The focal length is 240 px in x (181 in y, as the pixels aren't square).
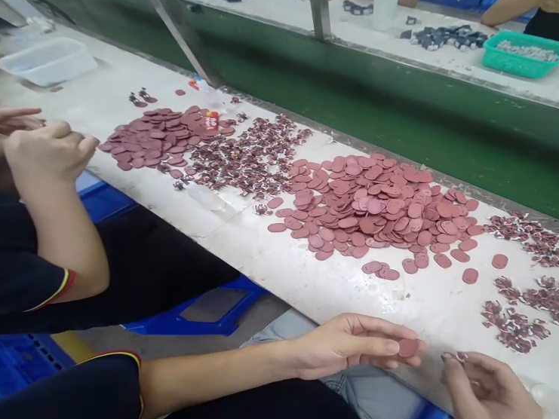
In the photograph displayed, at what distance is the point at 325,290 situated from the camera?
1.176 ft

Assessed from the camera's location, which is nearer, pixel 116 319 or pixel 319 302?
pixel 319 302

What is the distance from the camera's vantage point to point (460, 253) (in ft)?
1.057

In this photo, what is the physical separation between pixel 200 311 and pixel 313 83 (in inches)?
48.43

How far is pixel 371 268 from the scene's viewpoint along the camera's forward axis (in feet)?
1.153

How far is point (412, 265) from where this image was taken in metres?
0.334

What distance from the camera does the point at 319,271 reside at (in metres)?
0.382

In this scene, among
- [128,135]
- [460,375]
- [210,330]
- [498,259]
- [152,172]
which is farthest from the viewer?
[210,330]

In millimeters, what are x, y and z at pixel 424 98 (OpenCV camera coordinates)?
(366, -378, 584)

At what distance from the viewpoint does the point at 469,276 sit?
0.296 meters

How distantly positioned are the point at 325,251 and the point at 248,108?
53.4 cm

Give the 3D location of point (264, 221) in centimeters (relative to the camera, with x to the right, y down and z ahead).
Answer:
(-2.5, 3.2, 47.5)

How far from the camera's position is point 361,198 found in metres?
0.393

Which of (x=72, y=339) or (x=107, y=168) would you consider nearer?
(x=107, y=168)

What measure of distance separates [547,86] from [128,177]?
1.048 meters

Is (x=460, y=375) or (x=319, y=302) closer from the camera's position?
(x=460, y=375)

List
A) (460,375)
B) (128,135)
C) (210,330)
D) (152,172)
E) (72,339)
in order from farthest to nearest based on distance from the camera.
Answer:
(72,339) > (210,330) > (128,135) > (152,172) > (460,375)

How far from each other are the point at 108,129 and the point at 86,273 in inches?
18.48

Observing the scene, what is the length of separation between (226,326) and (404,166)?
3.498 feet

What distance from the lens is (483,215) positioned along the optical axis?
346 mm

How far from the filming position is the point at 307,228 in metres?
0.433

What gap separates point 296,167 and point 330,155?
0.260ft

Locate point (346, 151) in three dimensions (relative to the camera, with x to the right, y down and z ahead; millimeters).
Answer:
(146, -167, 523)
